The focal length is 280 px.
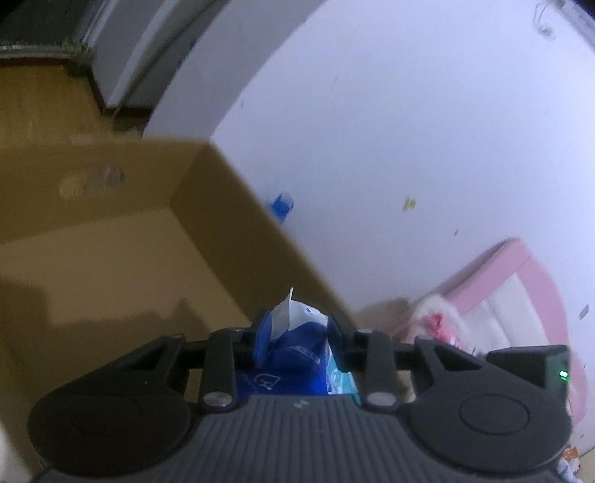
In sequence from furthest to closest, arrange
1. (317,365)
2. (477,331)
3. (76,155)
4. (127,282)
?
(477,331)
(127,282)
(76,155)
(317,365)

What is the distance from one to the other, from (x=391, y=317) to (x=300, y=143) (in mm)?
935

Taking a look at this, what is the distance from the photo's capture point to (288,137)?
0.873 meters

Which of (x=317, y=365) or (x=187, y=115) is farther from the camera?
(x=187, y=115)

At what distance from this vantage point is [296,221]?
124.1cm

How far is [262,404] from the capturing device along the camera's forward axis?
61 mm

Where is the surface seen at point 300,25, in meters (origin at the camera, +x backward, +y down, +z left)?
(-0.456, -0.509, 0.002)

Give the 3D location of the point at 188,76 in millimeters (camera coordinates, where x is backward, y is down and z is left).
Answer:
(-591, -486, 307)

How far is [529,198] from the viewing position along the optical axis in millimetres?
820

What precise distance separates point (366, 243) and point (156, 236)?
3.274 feet

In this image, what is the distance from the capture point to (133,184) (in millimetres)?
262

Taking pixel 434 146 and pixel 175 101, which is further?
pixel 434 146

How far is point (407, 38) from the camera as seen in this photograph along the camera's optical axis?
0.624m

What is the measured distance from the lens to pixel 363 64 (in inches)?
27.19

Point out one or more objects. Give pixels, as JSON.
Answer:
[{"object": "pack", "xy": [294, 334]}]

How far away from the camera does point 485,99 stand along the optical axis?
72.7cm

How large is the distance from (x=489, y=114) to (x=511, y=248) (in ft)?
1.984

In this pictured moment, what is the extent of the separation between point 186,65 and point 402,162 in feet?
2.705
